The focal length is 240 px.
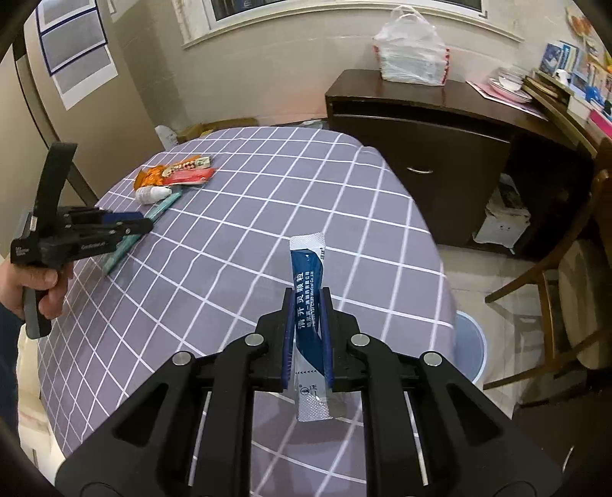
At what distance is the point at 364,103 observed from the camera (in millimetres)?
584

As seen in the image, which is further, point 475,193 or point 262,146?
point 475,193

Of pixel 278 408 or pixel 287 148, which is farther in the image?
pixel 287 148

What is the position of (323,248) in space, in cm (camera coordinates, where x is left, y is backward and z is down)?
(-0.9, -13.8, 0.7)

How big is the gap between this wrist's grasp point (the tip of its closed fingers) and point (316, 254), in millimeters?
27

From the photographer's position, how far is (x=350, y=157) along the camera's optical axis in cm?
25.5

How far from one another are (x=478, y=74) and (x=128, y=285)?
1.233 m

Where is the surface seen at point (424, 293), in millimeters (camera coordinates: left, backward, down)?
(-82, -148, 40)

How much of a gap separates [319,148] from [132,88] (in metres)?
1.044

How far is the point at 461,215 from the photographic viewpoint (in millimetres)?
740

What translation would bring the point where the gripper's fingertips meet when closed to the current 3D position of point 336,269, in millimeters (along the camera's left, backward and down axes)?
(-20, -43, -12)

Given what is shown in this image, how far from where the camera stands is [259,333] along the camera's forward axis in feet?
0.277

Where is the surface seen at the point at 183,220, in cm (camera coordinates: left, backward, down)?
(13.6, -23.5, -1.7)

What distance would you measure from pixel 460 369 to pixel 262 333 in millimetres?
744

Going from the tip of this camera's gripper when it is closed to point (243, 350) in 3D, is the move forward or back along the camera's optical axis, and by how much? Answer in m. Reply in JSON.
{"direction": "back", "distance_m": 0.058}

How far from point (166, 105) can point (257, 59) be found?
76.4cm

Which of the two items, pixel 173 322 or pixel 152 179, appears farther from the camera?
pixel 152 179

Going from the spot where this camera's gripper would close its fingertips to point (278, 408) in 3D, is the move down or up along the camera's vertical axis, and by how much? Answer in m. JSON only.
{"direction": "down", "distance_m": 0.068}

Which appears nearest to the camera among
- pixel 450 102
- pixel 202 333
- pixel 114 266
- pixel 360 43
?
pixel 202 333

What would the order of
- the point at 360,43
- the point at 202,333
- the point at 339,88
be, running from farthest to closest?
the point at 360,43, the point at 339,88, the point at 202,333

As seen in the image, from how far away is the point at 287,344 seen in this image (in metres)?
0.076

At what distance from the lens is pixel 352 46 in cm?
73.0

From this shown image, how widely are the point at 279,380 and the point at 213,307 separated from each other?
12.1cm

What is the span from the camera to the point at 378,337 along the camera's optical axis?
135mm

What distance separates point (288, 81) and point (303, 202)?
3.286 ft

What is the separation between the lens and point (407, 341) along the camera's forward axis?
0.130 m

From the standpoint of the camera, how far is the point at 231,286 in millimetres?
175
